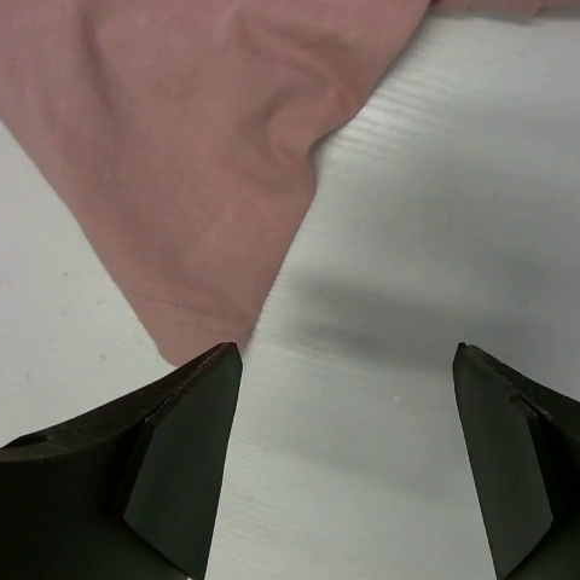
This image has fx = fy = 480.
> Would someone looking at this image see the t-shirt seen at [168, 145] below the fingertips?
No.
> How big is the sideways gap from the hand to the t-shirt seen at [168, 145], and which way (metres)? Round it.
About 0.07 metres left, I think.
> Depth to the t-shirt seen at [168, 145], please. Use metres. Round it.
Around 0.18 metres.
